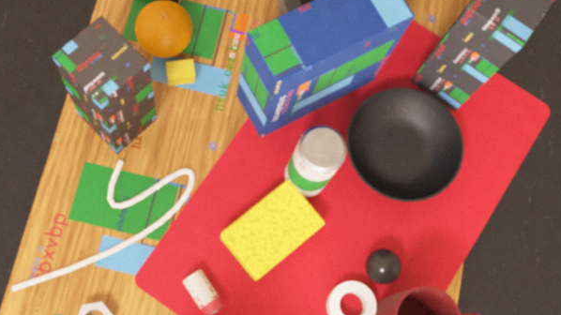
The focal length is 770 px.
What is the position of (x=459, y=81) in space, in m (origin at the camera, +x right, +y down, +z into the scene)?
(0.214, -0.092, 0.933)

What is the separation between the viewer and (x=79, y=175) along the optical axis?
3.057ft

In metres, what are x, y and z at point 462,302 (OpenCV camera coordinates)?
(0.398, 0.319, 1.716)

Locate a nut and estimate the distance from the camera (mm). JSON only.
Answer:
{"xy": [84, 314], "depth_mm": 871}

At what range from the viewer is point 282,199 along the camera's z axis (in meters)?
0.914

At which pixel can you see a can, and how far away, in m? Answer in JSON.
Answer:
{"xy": [315, 159], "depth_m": 0.828}

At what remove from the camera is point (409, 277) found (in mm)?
943

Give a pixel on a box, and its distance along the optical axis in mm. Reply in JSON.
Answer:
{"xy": [108, 83], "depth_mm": 767}

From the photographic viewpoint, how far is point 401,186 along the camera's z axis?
3.158 ft

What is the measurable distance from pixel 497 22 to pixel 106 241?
1.666 ft

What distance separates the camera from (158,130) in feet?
3.142

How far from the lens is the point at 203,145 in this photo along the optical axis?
3.148 ft

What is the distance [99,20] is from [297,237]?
1.102 feet

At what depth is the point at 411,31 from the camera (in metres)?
1.029

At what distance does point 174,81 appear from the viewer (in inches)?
37.86

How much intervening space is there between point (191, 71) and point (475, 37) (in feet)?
1.125
